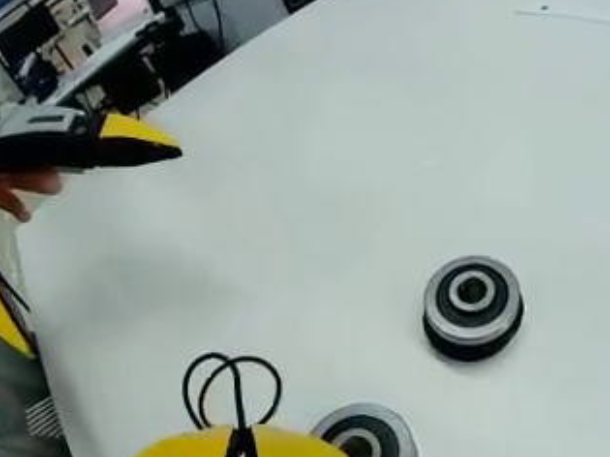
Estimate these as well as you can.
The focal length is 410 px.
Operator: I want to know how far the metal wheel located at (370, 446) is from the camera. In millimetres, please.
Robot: 127 millimetres
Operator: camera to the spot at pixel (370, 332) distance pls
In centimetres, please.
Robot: 18.3 centimetres
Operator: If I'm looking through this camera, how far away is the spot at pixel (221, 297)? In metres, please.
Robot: 0.236 metres
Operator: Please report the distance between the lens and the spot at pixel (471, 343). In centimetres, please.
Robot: 14.5 centimetres
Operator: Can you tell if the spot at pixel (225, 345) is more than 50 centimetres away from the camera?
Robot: No
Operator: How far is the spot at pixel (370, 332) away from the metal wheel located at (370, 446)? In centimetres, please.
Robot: 6.3 centimetres
